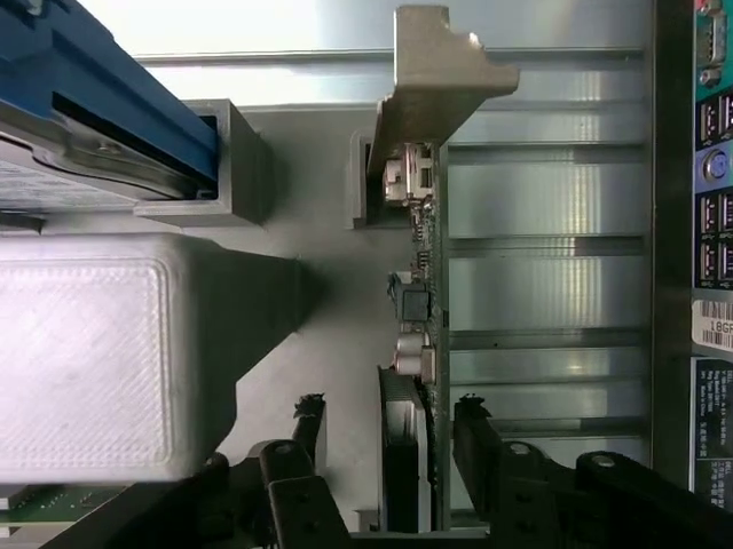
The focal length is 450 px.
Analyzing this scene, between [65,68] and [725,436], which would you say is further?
[725,436]

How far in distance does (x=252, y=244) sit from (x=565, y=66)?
5.96 inches

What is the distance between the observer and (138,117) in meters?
0.10

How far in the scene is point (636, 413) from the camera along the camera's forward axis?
193 mm

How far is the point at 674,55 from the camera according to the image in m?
0.17

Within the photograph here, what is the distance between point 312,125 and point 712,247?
162mm

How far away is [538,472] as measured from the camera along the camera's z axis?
0.10 metres

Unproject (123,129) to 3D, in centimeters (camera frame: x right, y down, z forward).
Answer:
(-5.1, -3.2, 9.4)

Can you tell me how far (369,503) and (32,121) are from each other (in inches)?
7.04

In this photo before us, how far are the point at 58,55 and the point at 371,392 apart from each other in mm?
155

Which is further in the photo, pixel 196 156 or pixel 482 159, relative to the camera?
pixel 482 159

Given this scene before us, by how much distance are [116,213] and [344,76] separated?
111 millimetres

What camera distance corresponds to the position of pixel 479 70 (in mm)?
67

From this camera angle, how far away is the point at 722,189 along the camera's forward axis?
0.527ft

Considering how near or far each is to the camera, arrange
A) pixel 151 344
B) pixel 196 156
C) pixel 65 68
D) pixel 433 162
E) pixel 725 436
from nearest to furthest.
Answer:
pixel 151 344 → pixel 65 68 → pixel 433 162 → pixel 196 156 → pixel 725 436

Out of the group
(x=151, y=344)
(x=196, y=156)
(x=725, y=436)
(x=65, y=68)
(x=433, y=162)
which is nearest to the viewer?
(x=151, y=344)

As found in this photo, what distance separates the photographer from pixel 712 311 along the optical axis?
0.543 feet

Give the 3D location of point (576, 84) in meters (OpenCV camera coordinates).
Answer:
(0.089, -0.083, 0.189)

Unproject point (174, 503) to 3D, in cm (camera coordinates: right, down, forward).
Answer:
(-3.7, 4.3, 8.6)

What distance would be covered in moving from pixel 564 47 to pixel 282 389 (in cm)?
18.7

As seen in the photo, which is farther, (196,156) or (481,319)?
(481,319)

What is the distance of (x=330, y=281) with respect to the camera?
0.621 feet

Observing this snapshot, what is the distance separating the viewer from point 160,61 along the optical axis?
192 mm
